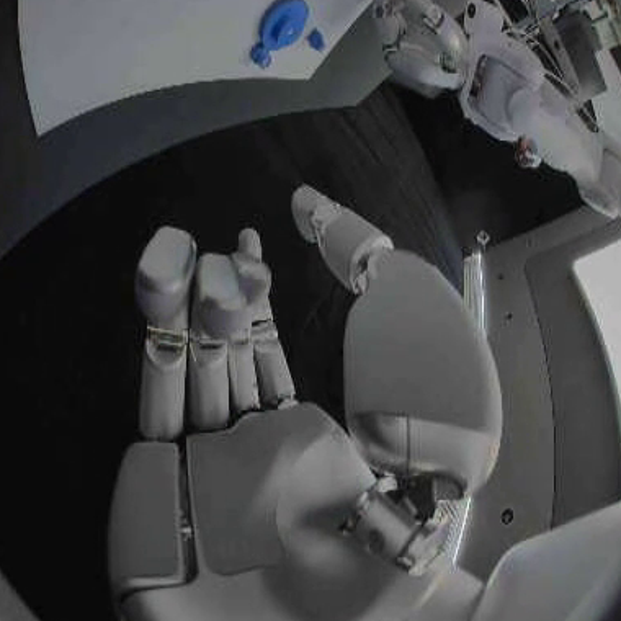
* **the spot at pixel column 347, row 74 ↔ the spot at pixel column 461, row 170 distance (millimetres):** 2957
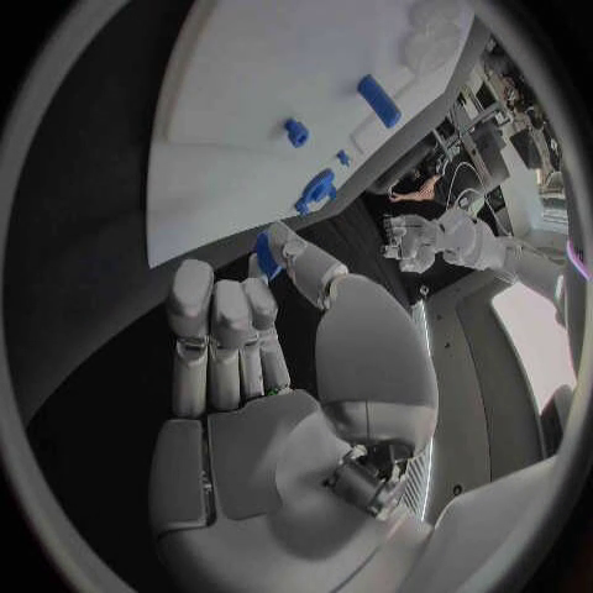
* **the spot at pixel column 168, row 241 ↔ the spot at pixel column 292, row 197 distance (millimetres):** 176
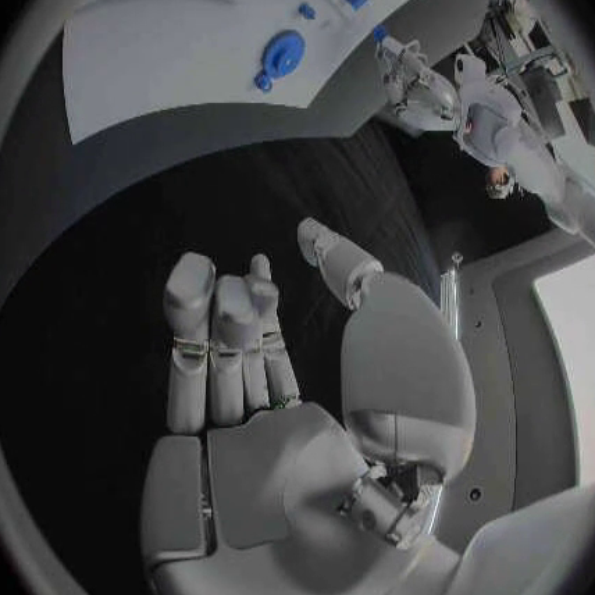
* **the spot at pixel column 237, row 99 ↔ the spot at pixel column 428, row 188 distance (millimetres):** 3218
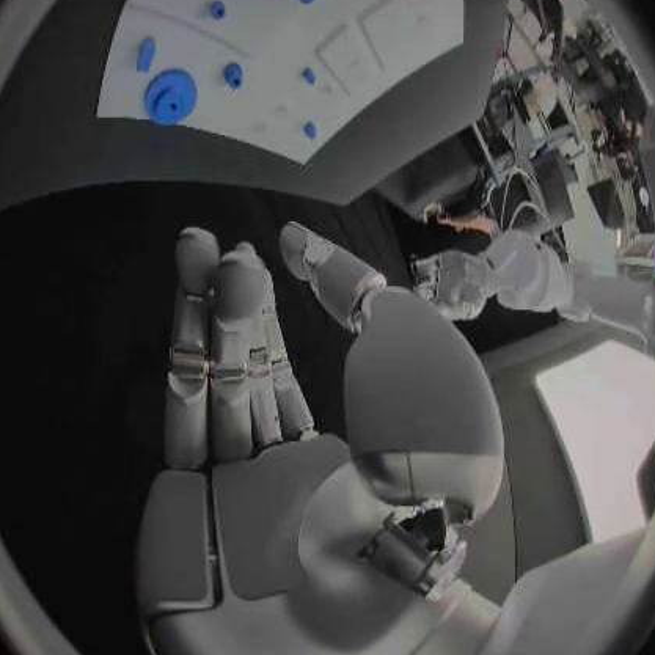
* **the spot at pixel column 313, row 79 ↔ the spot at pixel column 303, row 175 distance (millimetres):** 285
